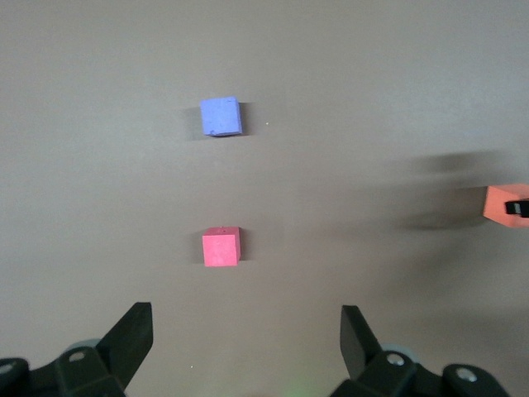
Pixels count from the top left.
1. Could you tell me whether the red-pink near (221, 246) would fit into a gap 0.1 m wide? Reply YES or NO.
YES
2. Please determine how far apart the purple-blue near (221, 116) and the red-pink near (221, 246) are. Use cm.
approximately 23.1 cm
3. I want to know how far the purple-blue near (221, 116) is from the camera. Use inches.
approximately 21.6 in
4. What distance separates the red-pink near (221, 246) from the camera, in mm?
approximately 584 mm
